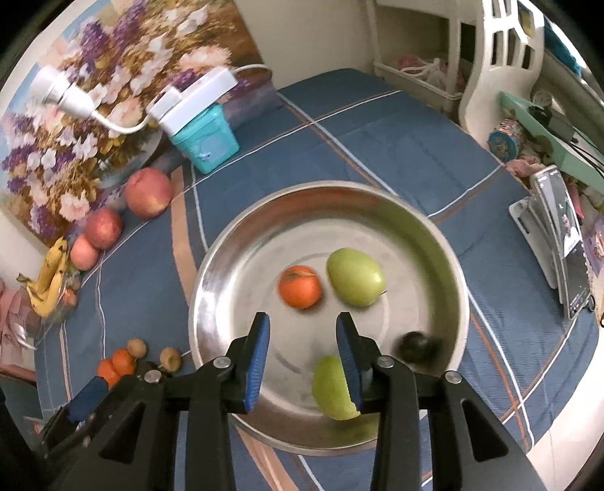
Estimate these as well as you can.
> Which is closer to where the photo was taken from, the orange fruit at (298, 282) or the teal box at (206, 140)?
The orange fruit.
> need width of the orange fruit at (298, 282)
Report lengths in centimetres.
3.2 cm.
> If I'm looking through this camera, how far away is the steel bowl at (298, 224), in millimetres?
221 mm.
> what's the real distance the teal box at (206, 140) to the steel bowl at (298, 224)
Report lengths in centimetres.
17.6 cm.
